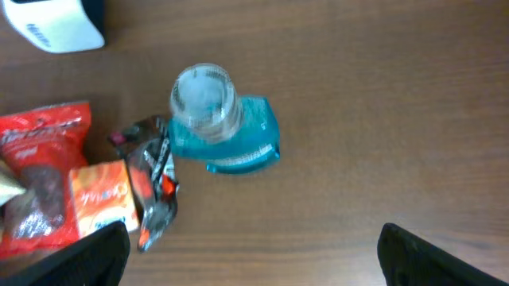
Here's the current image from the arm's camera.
Estimate the distance from the fingertips to the packet located at [43, 132]. In mm, please.
Approx. 308mm.
